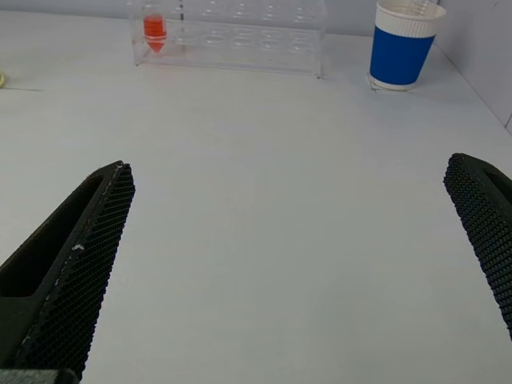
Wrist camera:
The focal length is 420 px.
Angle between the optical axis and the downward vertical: 51°
